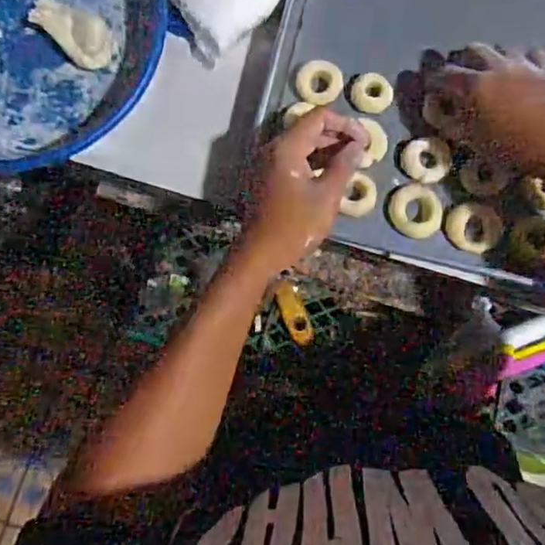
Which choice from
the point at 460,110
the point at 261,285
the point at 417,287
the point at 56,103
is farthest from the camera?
the point at 417,287

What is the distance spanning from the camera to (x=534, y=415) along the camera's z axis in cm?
67.5

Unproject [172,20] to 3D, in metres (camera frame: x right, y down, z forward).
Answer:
(-0.096, -0.245, 0.540)

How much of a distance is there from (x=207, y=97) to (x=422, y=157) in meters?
0.236

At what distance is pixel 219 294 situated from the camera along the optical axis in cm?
45.3

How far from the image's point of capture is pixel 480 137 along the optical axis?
0.506 metres

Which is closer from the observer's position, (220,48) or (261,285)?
(261,285)

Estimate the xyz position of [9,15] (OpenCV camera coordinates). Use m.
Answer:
(-0.266, -0.262, 0.574)

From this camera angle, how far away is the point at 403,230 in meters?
0.524

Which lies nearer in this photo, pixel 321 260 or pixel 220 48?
pixel 220 48

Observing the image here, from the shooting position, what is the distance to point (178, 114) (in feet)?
1.974

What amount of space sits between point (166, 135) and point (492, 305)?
412 millimetres

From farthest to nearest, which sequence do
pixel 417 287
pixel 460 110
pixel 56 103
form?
pixel 417 287 > pixel 56 103 > pixel 460 110

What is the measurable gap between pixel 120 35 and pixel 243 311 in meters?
0.314

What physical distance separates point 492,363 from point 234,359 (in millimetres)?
338

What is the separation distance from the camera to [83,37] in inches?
20.88

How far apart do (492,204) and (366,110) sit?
0.483 ft

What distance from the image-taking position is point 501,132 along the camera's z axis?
0.495m

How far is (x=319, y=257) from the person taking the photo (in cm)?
65.6

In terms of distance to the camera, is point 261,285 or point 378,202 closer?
point 261,285

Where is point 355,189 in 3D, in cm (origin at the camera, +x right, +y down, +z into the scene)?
(7.7, -7.8, 52.0)

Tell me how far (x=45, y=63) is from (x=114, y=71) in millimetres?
70

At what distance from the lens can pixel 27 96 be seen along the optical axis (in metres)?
0.567
